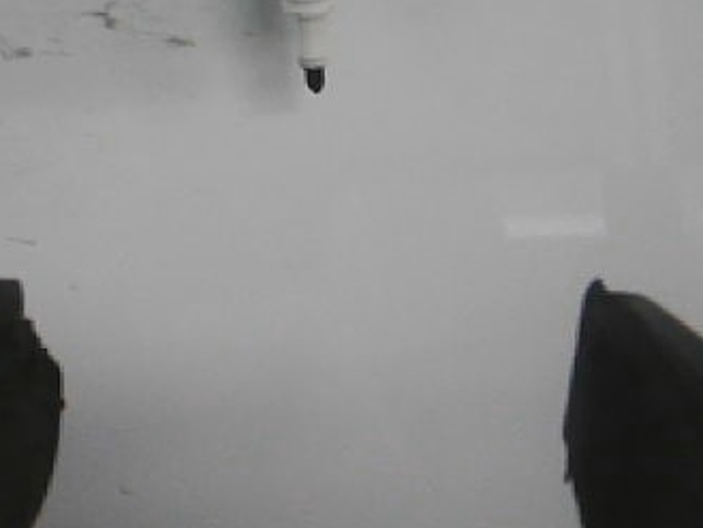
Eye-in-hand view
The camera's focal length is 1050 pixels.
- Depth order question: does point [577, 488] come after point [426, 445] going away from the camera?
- No
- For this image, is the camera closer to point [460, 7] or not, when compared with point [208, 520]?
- Yes
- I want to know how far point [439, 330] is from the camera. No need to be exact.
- 322 millimeters
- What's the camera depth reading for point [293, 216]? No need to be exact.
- 293 millimeters
